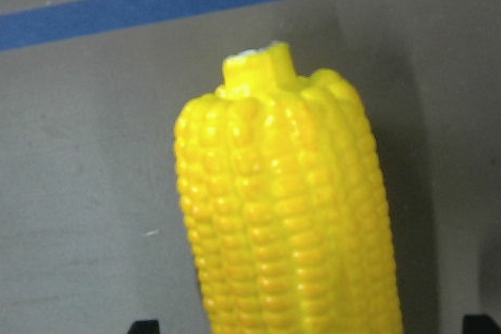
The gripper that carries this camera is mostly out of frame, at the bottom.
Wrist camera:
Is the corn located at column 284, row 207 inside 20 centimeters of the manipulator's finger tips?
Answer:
Yes.
